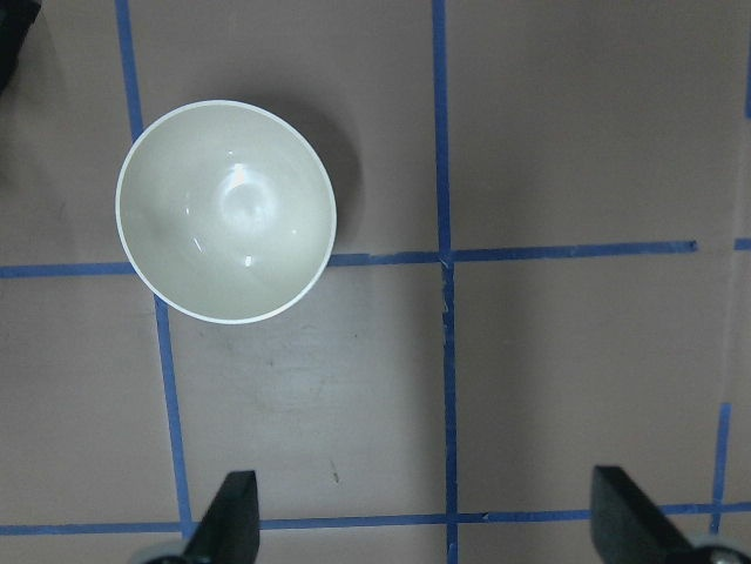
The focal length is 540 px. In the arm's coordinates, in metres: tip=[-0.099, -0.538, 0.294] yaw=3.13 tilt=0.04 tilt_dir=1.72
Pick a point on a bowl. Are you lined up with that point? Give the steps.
Bowl: pixel (225, 208)
Where the gripper would land: (393, 298)
Error right in the image ≈ -0.135 m
Error up in the image ≈ 0.078 m
Image right, in the arm's axes = (cos(yaw), sin(yaw)) = (cos(3.13), sin(3.13)) = (-1.000, 0.012)
Image up, in the arm's axes = (-sin(yaw), cos(yaw)) = (-0.012, -1.000)
Move = error right · image right + error up · image up = -0.135 · (-1.000, 0.012) + 0.078 · (-0.012, -1.000) = (0.134, -0.080) m
New position = tip + move = (-0.099, -0.538) + (0.134, -0.080) = (0.035, -0.618) m
Distance to move = √(0.134² + (-0.080)²) = 0.156 m
Lined up (within 0.02 m)? 0.156 ≥ 0.02, so no
